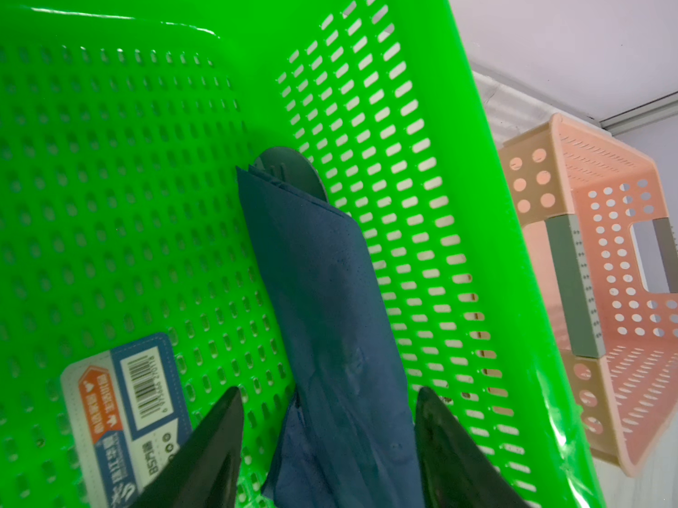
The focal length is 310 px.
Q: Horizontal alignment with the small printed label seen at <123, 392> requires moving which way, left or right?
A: left
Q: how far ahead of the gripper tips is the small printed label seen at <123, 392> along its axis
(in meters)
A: 0.018 m
